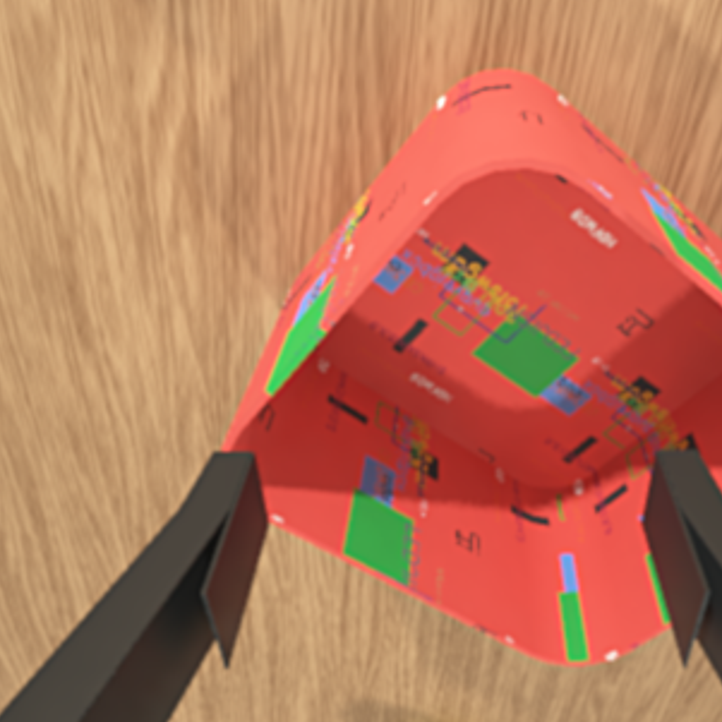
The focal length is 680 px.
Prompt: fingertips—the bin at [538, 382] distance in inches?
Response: 5.2 in

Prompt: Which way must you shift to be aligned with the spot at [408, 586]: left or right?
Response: left

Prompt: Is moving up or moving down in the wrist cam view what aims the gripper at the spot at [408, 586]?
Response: down

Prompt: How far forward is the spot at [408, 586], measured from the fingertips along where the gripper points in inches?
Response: 1.2 in

